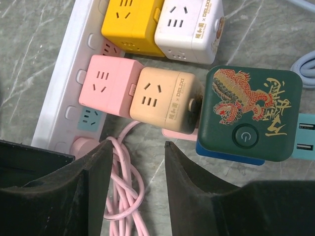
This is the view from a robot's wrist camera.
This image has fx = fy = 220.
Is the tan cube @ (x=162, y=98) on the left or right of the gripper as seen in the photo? right
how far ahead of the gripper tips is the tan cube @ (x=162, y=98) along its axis about 6.4 cm
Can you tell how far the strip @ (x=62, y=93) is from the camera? about 22.5 cm
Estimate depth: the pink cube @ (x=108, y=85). about 22.3 cm
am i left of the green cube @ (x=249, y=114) yes
